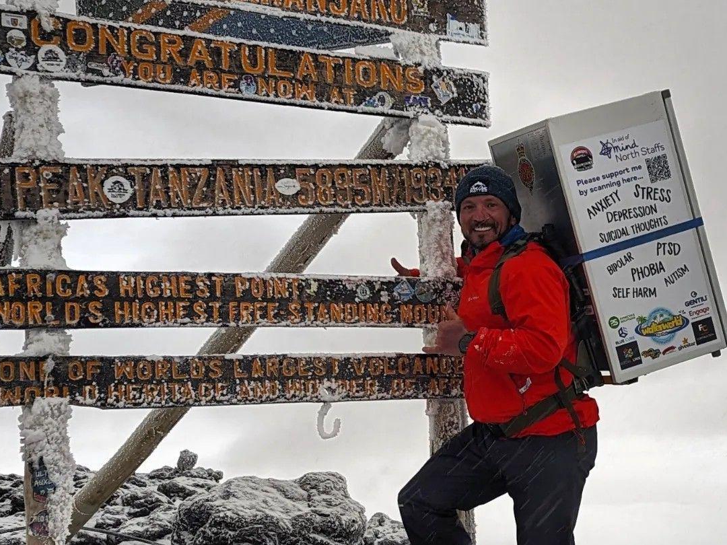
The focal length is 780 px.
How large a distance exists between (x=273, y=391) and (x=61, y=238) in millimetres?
1403

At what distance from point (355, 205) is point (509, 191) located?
3.49 ft

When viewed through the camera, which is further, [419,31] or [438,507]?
[419,31]

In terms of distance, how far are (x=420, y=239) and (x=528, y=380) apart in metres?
1.46

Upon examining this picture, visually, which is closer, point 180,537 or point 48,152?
point 48,152

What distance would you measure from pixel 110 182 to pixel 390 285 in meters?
1.71

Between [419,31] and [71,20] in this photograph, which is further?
[419,31]

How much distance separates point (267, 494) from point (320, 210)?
218 cm

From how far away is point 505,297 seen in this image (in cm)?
356

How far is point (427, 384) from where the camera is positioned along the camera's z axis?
4.72 metres

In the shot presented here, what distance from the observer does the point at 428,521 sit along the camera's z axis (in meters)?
4.00

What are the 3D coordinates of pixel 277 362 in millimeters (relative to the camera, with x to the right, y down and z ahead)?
(-489, 508, 4388)

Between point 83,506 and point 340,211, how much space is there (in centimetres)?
253

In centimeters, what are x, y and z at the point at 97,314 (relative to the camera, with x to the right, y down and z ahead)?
(-138, 22, 401)

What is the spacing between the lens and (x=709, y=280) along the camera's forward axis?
4039 millimetres

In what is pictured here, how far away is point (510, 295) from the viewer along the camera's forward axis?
3.52 m

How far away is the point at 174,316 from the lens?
13.6 ft

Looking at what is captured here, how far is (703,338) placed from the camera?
13.2 ft

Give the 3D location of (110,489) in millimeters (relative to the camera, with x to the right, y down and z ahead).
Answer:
(-1614, 1382, 4921)

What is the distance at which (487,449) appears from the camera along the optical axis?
3.88m

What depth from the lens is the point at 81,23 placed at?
13.3 feet
